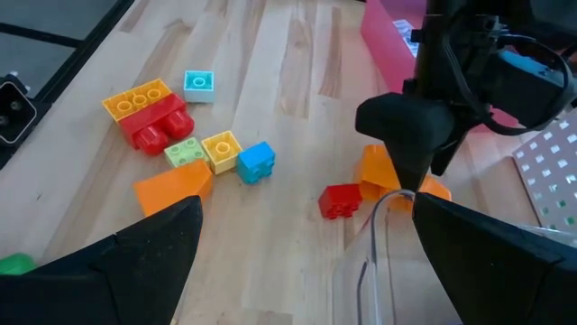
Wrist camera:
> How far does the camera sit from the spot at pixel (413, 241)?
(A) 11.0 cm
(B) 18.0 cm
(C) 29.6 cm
C
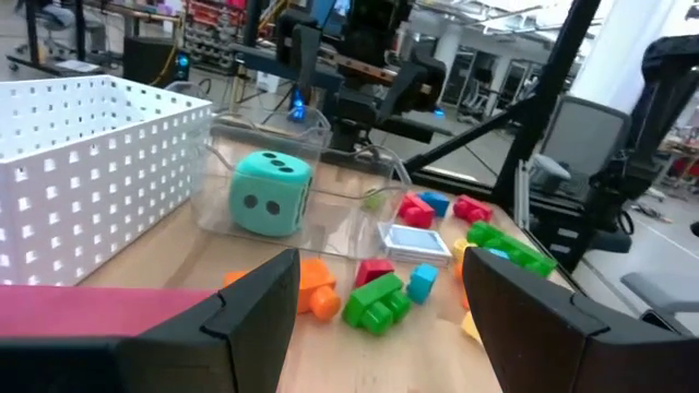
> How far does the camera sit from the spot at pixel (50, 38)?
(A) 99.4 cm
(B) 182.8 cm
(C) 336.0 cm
C
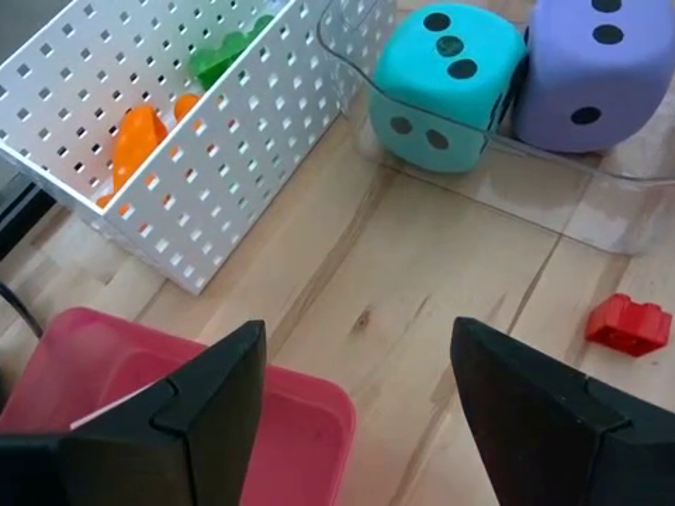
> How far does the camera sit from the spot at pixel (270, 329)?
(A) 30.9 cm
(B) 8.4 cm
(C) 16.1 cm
A
